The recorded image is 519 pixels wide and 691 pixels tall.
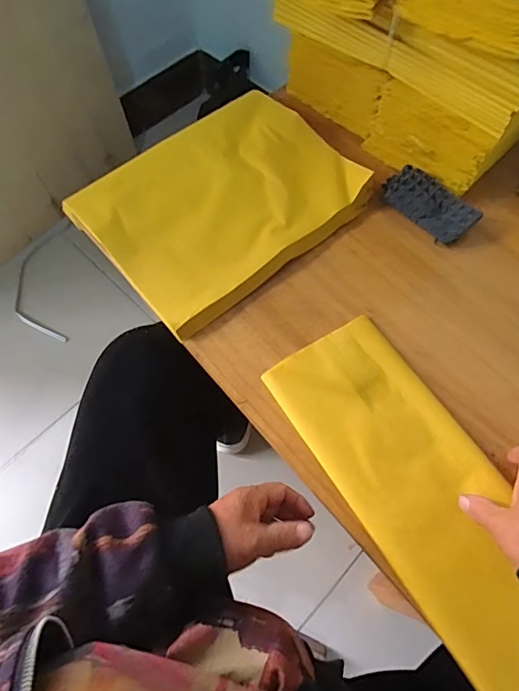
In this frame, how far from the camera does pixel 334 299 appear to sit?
0.489m

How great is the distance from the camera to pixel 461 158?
49.7cm

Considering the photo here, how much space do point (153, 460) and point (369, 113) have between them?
478mm

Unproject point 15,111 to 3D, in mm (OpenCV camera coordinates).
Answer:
(-500, -481, 922)

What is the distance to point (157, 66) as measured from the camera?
111.7cm

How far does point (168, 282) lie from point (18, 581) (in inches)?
11.73

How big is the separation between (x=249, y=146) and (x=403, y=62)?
0.192 metres

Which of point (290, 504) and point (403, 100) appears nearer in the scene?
point (290, 504)

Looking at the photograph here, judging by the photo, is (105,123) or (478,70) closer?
(478,70)

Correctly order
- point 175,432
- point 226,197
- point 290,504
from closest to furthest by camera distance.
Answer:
point 290,504
point 175,432
point 226,197

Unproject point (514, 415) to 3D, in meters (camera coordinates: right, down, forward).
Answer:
(0.243, 0.067, 0.428)

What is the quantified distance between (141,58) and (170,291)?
88.2 centimetres

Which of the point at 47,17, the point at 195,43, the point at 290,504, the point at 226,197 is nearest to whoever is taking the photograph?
the point at 290,504

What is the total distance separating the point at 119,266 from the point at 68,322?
0.656 metres

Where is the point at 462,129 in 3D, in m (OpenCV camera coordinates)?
(0.215, -0.229, 0.476)

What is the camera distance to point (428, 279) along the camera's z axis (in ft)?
1.631

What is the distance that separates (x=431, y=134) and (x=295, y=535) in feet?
1.482

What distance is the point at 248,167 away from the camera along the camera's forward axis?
1.781ft

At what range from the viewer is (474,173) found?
498 millimetres

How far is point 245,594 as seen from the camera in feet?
2.501

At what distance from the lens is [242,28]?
3.864 ft

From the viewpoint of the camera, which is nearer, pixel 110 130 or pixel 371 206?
pixel 371 206

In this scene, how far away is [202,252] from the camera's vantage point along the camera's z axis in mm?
495
